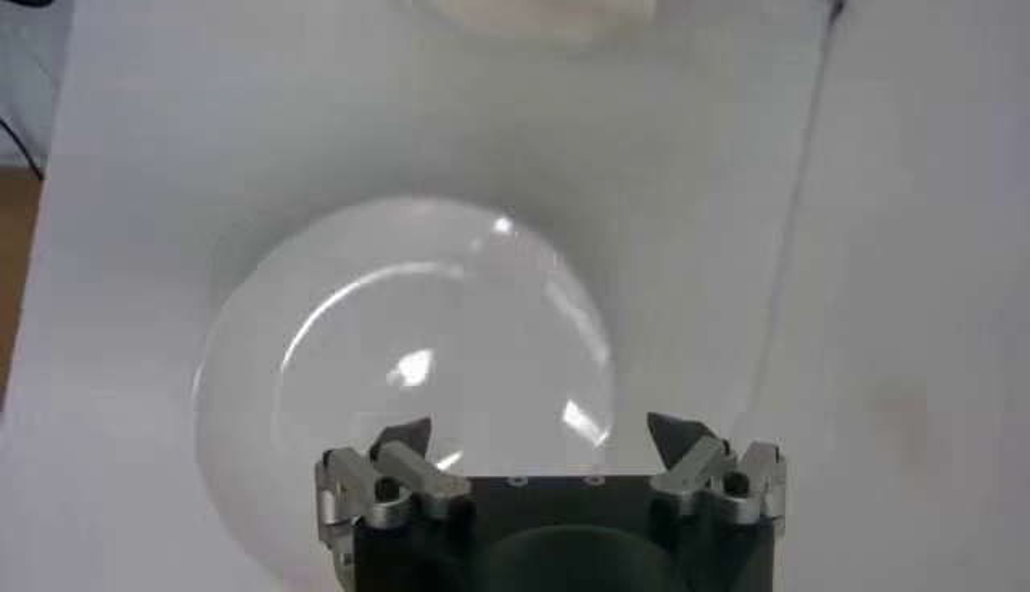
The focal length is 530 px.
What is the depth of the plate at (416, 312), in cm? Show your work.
True size ≈ 30.7 cm
Edges: (198, 463), (581, 287)
Apparent size = √((581 − 198)² + (463 − 287)²) = 422 px
Depth = focal length × true size ÷ apparent size = 530 × 30.7 ÷ 422 = 38.6 cm
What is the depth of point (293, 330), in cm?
38.0
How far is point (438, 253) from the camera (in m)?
0.407
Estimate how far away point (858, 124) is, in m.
0.479
